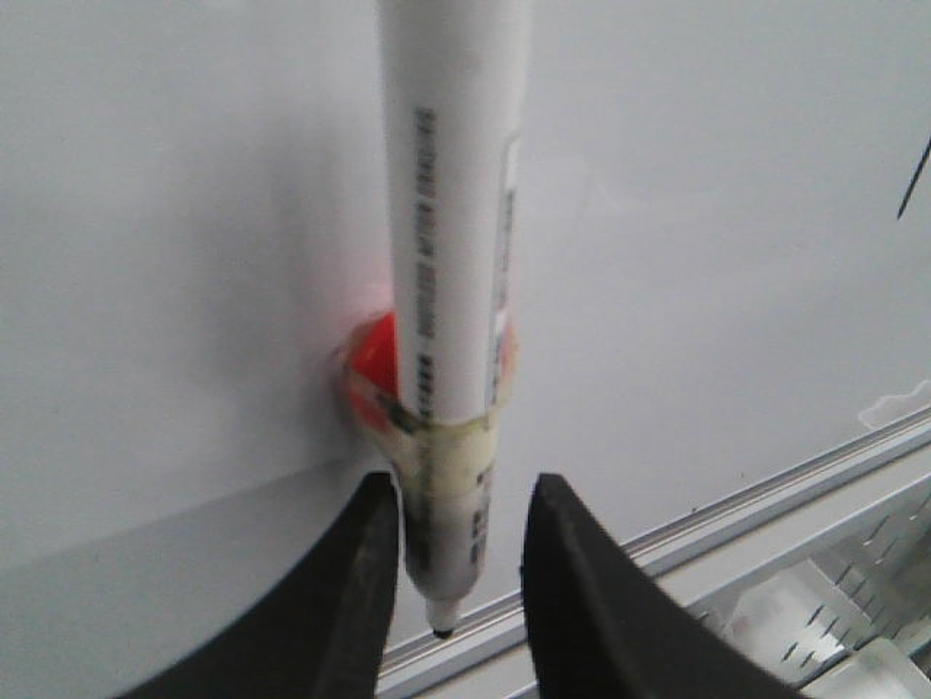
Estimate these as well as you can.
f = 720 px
gripper-frame offset to the marker: 0.001 meters left, 0.071 meters up, 0.024 meters back.
end effector to the whiteboard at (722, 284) axial: 0.056 meters.
hand lateral shift for the whiteboard: 0.059 meters right.
wrist cam up-down from the gripper's centerline to the whiteboard: 0.023 meters up.
